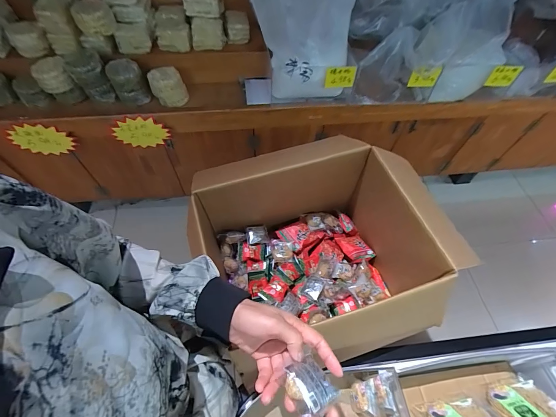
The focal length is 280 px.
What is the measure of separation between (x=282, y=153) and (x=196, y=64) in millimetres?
691

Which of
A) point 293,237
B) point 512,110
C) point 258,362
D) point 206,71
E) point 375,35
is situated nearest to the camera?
point 258,362

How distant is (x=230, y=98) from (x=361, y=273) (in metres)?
0.927

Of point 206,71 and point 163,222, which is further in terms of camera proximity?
point 163,222

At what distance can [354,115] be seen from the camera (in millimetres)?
1142

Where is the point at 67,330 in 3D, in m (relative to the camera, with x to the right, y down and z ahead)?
(-0.146, 0.085, 0.197)

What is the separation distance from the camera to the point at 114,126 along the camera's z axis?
1.034m

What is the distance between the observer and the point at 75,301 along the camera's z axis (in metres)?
0.208

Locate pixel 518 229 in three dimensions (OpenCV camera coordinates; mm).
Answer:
(1425, 122, 1679)

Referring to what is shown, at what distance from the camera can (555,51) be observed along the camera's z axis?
3.662 ft

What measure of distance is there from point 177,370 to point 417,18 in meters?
1.312

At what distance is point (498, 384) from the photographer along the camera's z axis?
53.2cm

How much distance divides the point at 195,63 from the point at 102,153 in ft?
1.681

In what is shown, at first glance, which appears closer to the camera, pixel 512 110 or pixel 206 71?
pixel 206 71

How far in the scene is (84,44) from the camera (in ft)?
3.295

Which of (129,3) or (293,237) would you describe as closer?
(293,237)

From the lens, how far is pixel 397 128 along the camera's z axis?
1.247 m

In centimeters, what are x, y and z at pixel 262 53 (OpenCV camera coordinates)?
(-6.0, -62.1, 113.7)

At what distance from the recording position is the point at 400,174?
617 mm

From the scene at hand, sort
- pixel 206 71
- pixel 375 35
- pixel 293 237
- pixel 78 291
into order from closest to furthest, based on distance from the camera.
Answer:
pixel 78 291 → pixel 293 237 → pixel 375 35 → pixel 206 71

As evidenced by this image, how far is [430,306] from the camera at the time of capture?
50.4 cm

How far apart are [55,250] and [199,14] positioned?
44.41 inches

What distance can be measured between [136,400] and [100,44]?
1.200 m
